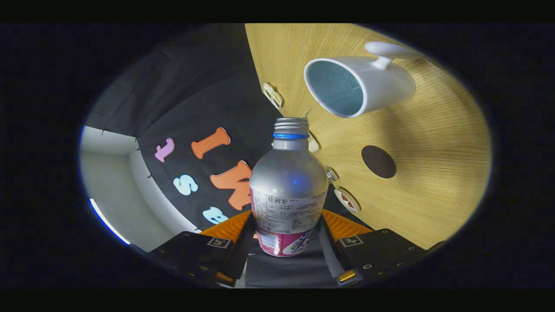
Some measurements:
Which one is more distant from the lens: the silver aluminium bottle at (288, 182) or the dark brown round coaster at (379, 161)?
dark brown round coaster
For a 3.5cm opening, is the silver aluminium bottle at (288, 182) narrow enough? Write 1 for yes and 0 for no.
0
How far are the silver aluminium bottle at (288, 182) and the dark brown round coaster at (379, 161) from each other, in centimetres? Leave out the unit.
29.8
